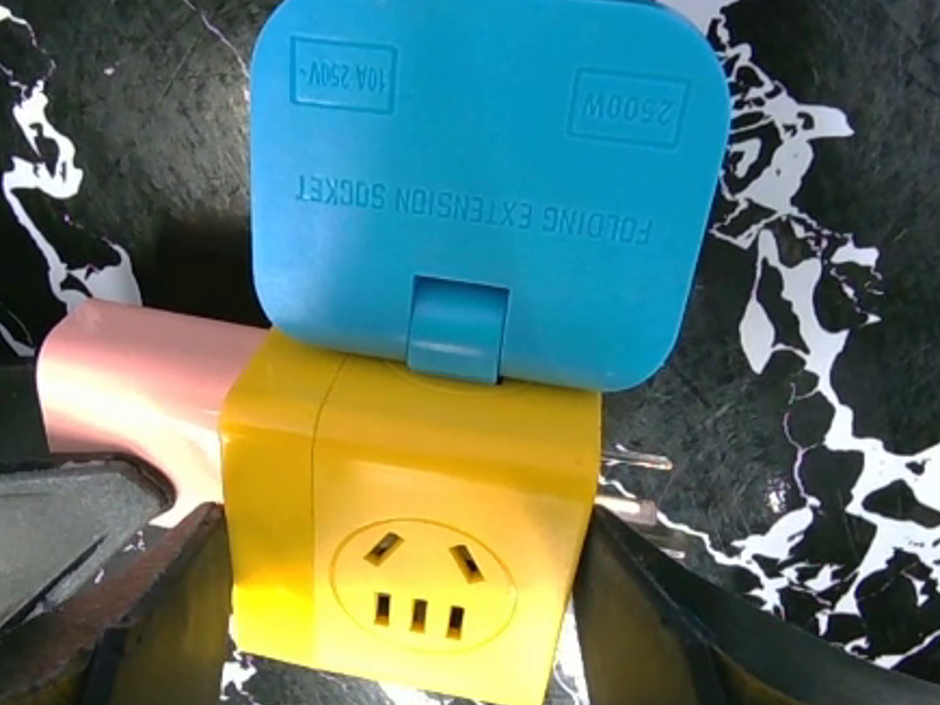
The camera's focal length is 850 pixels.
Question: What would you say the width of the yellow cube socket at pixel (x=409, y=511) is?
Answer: 0.056 metres

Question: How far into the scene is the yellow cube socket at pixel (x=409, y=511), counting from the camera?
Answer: 0.131 metres

